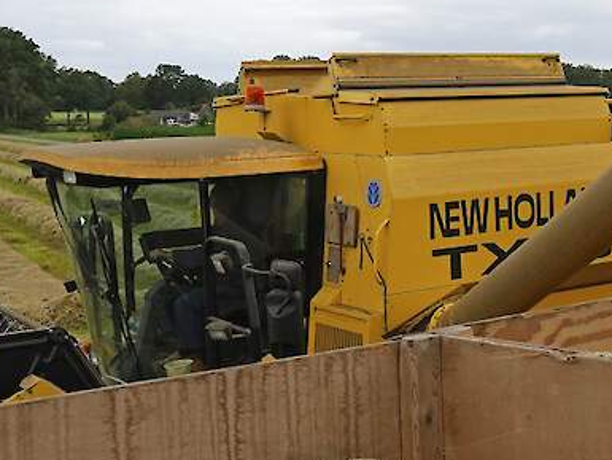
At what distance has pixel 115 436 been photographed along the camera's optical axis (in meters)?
2.77

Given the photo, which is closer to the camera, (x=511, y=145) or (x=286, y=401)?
(x=286, y=401)

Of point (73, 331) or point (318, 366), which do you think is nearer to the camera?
point (318, 366)

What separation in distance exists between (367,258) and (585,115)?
1.65 metres

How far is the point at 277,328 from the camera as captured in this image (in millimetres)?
4853

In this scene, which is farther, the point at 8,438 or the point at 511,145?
the point at 511,145

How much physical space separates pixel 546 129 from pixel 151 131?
40.0m

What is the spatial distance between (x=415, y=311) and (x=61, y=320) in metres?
7.10

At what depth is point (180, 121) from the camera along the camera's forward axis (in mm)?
59476

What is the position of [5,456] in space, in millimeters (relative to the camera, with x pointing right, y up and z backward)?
(-642, -487, -2623)

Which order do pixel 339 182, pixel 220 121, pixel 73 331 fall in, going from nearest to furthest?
1. pixel 339 182
2. pixel 220 121
3. pixel 73 331

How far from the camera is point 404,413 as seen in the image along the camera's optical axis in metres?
3.26

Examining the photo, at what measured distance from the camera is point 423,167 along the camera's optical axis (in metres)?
4.90

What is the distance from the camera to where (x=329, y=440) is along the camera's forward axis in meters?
3.11

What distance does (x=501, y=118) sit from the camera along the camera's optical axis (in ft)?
17.5

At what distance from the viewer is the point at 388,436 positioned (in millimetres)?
3226

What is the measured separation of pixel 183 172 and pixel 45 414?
90.6 inches

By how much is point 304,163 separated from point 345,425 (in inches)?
83.8

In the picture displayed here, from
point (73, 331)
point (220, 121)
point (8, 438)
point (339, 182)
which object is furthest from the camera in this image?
point (73, 331)

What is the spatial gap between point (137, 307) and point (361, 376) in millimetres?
2251

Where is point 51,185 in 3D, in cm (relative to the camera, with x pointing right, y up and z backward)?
(-119, 22, -561)

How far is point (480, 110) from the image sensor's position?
17.4 ft

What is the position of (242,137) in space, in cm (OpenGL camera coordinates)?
(-30, 45, -558)
